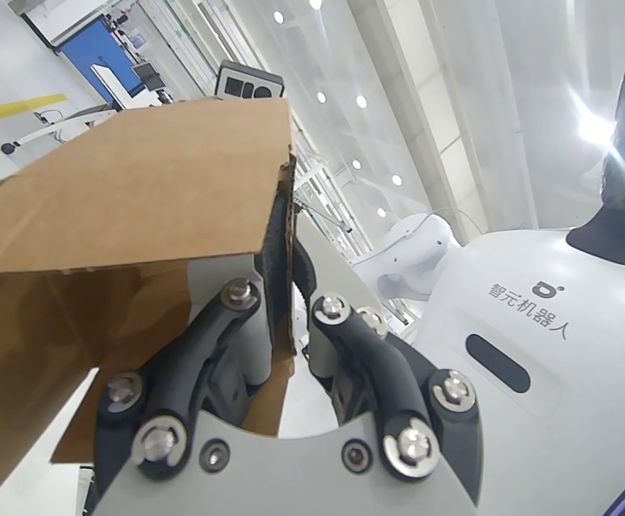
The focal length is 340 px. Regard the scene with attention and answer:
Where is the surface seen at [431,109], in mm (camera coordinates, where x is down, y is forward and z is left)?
(-2014, 4513, -1627)

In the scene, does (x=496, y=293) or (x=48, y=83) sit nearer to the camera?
(x=496, y=293)

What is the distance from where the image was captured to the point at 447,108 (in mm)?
4577

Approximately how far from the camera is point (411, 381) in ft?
0.248

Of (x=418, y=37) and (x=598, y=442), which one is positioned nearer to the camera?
(x=598, y=442)

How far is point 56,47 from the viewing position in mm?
3967

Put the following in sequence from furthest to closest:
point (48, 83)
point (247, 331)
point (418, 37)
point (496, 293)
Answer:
point (418, 37) > point (48, 83) > point (496, 293) > point (247, 331)

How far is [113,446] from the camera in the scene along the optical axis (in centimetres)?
6.5

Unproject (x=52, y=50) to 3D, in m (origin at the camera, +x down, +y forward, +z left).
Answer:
(-2.858, 4.047, 3.617)

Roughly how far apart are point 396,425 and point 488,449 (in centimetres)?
32.2

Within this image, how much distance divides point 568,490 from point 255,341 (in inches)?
12.95

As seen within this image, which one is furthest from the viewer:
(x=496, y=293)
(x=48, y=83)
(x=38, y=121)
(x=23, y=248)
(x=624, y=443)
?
(x=48, y=83)

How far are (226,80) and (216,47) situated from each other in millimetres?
6484

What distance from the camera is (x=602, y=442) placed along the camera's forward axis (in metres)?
0.267

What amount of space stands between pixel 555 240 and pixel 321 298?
39.6 centimetres

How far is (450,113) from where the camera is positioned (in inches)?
182.01

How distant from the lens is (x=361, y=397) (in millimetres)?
80

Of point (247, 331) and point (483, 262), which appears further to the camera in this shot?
point (483, 262)

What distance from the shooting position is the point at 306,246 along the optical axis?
11.3cm

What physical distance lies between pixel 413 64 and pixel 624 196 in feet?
15.001

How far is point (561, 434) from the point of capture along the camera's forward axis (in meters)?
0.284

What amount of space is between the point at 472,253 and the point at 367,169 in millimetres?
6412

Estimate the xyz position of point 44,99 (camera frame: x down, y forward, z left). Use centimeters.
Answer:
(-154.8, 294.3, 265.7)
